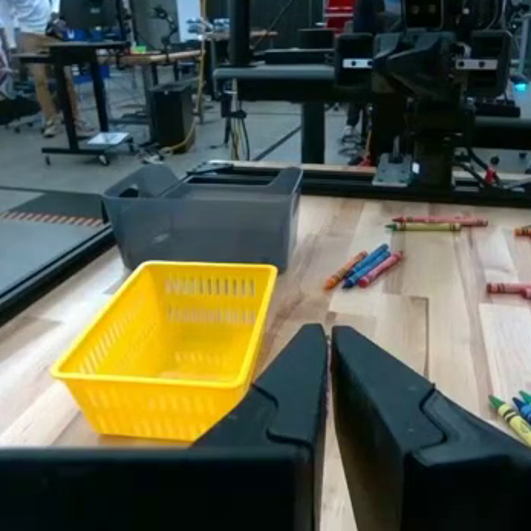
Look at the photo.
**Question:** At what distance from the camera does the grey bin near (x=179, y=219) appear?
**Answer:** 48.8 centimetres

**Question:** Robot self-check: advance 28 centimetres in gripper direction; still short of the olive-yellow crayon near (x=522, y=426)?
**Answer:** no

**Question:** Looking at the wrist camera feed, what's the up/down separation between the olive-yellow crayon near (x=522, y=426) and the gripper's pointing line?
**Answer:** 14.6 centimetres down

**Question:** Are my fingertips within 20 centimetres of the orange crayon near (x=338, y=276)?
**Answer:** no

**Question:** distance gripper fingertips→the yellow bin near (x=207, y=308)?
**Answer:** 31.2 centimetres

**Question:** Would the gripper have to move left or right to meet the grey bin near (x=179, y=219)?
**Answer:** left

